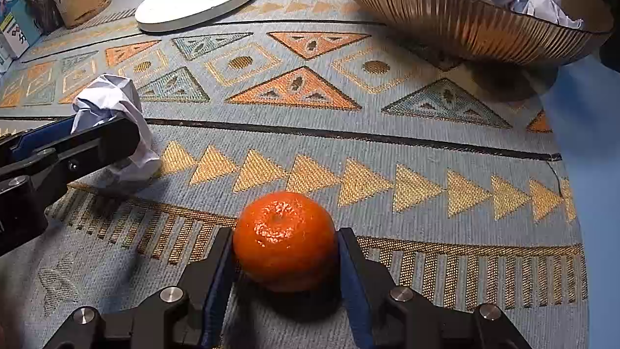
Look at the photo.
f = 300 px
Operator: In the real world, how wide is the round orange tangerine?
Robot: 3.6 cm.
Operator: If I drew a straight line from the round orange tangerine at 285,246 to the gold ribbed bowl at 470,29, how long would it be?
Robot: 14.2 cm.
